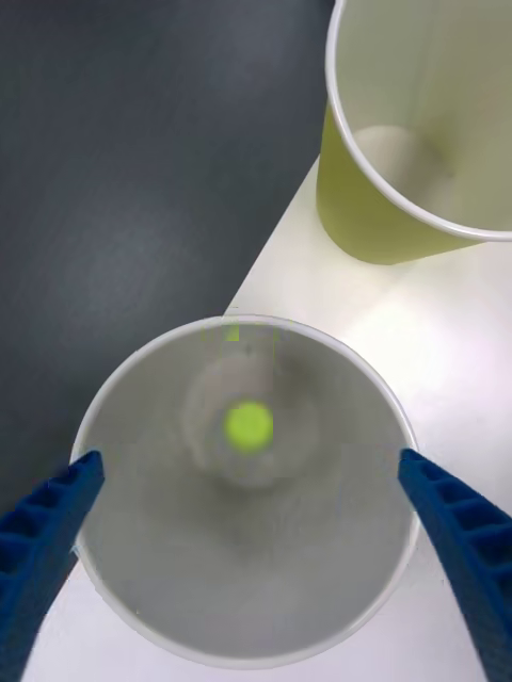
Of the surface at (x=30, y=84) and the surface at (x=372, y=189), which lies nearer to the camera? Tell me briefly.
The surface at (x=372, y=189) is closer.
camera distance: the surface at (x=102, y=230) less than the surface at (x=277, y=327)?
No.
what depth is the surface at (x=452, y=216) at
In metres, please. Tell me briefly.
Roughly 0.442 m from the viewpoint.
Estimate the distance from the camera to the surface at (x=140, y=135). In metres, please. Tell me briefly.
Around 0.495 m.
Distance of the surface at (x=102, y=230) relative to the surface at (x=372, y=189)? In metres, please. Tell me briefly.
Roughly 0.354 m in a straight line.
I want to know how far the surface at (x=130, y=319) is from the camera. In metres, please. Tell me briefly.
It's about 0.493 m away.
